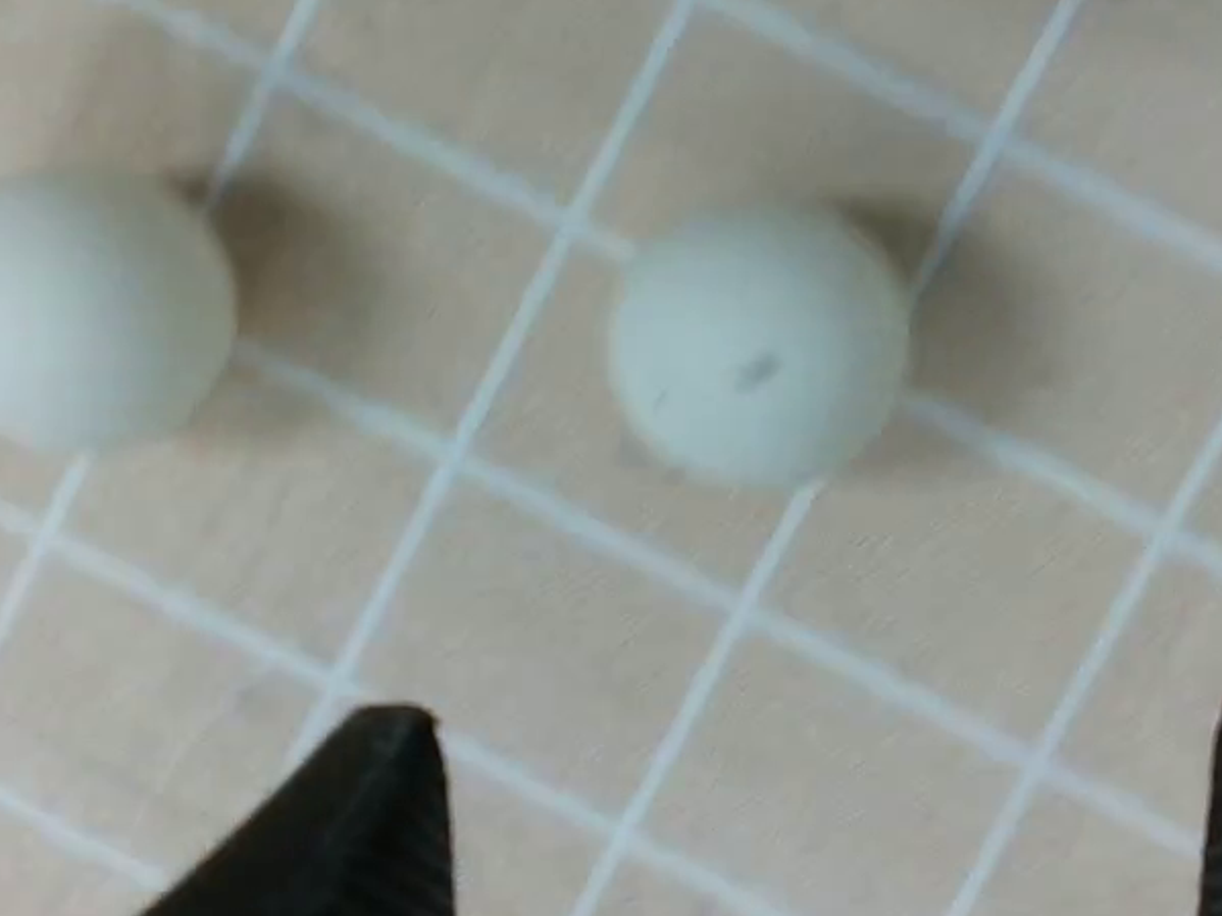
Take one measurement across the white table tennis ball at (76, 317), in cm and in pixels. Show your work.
True size ≈ 3.6 cm
Edges: (76, 172), (76, 449)
Apparent size = 449 - 172 = 277 px
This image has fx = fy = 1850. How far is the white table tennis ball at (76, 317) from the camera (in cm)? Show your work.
Distance from the camera = focal length * true size / apparent size = 1850 * 3.6 / 277 = 24.0 cm
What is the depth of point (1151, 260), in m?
0.261
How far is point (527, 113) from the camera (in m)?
0.264
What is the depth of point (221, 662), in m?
0.274
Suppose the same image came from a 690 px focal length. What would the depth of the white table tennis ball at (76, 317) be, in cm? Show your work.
Distance from the camera = focal length * true size / apparent size = 690 * 3.6 / 277 = 9.0 cm
